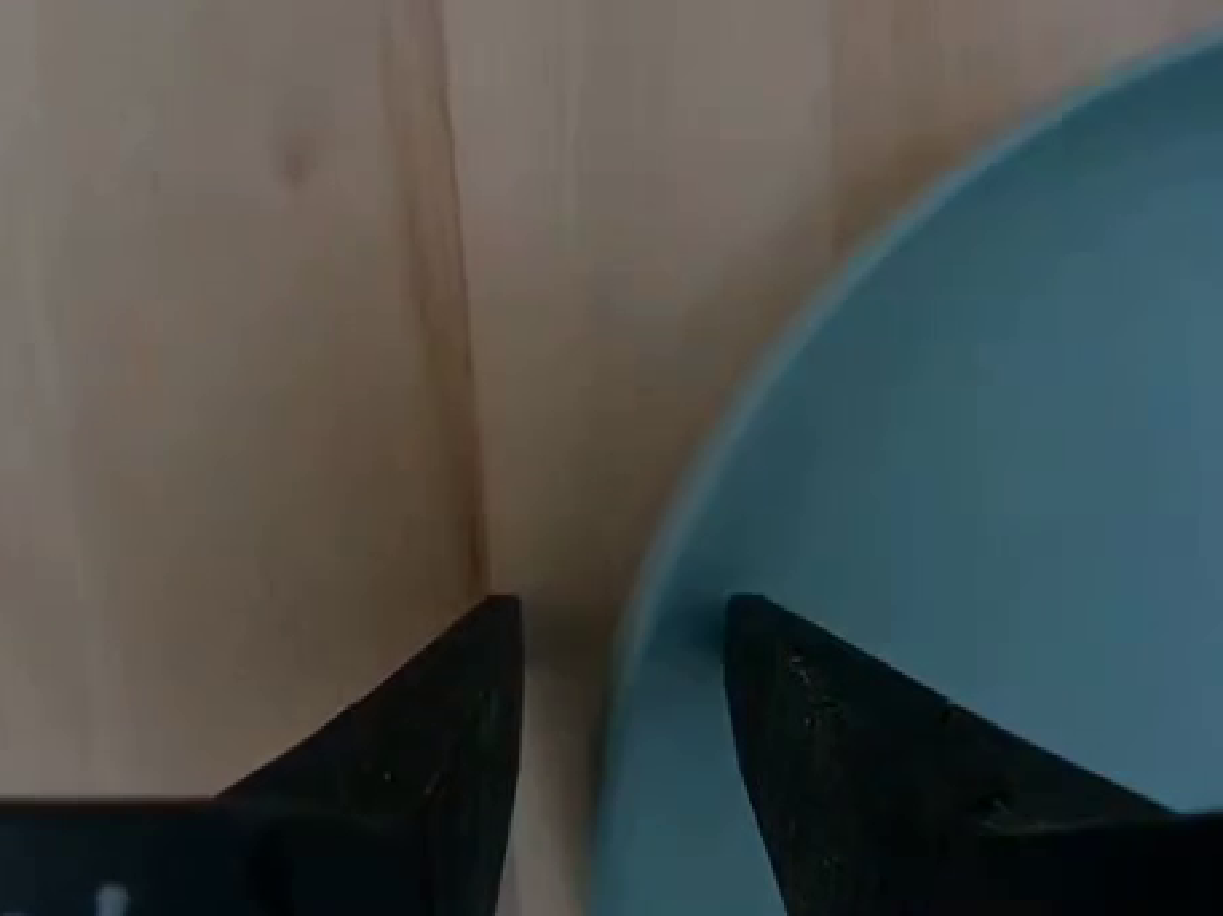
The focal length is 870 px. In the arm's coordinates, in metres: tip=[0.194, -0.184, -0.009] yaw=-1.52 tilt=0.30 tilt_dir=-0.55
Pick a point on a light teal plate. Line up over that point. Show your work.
Light teal plate: at (1085, 456)
Going straight down, the gripper lands at: (631, 638)
Error right in the picture ≈ 0.063 m
Error up in the picture ≈ 0.023 m
Picture right, in the arm's axes = (cos(yaw), sin(yaw)) = (cos(-1.52), sin(-1.52)) = (0.051, -0.999)
Picture up, in the arm's axes = (-sin(yaw), cos(yaw)) = (0.999, 0.051)
Move = error right × picture right + error up × picture up = 0.063 × (0.051, -0.999) + 0.023 × (0.999, 0.051) = (0.026, -0.062) m
Target = tip + move = (0.194, -0.184) + (0.026, -0.062) = (0.220, -0.246) m
Length of the move = √(0.026² + (-0.062)²) = 0.067 m
Lined up already (within 0.02 m)? 0.067 ≥ 0.02, so no
